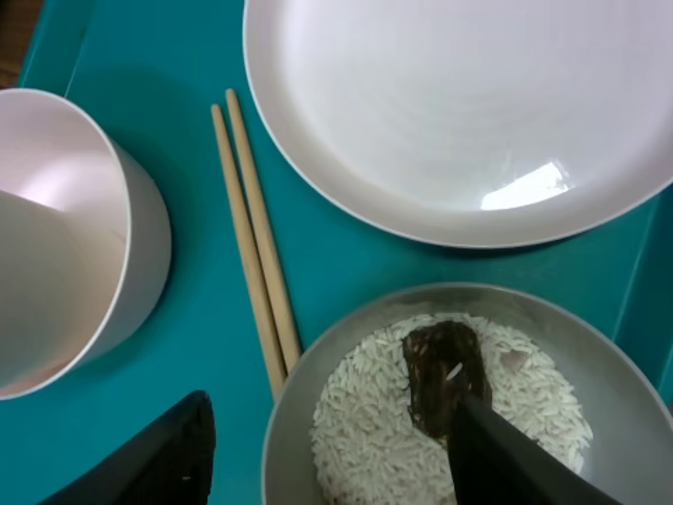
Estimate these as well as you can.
the teal tray at column 97, row 44 depth (from camera)	230 millimetres
the plate at column 502, row 112 to pixel column 394, row 153 straight line	45 millimetres
pixel column 321, row 100 depth estimate	196 millimetres
the chopsticks at column 253, row 253 observed depth	197 millimetres
nearer of the plate at column 502, row 112 and the rice bowl at column 586, row 352	the rice bowl
farther of pixel column 410, row 476 and pixel column 247, row 173	pixel column 247, row 173
